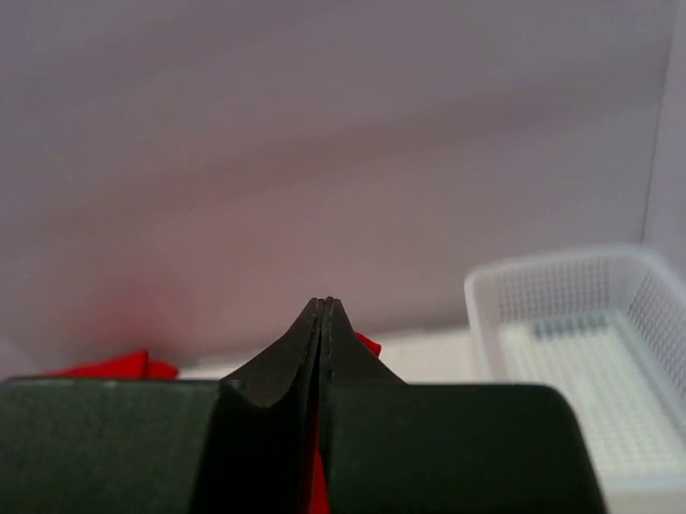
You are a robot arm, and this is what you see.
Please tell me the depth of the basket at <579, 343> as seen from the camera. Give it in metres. 0.623 m
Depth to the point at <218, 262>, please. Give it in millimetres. 707 mm
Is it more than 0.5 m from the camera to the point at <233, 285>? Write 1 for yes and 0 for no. 1
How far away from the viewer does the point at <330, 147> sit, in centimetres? 57.4 cm
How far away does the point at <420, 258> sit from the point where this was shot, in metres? 0.670 m
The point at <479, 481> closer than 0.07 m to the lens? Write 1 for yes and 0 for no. 1
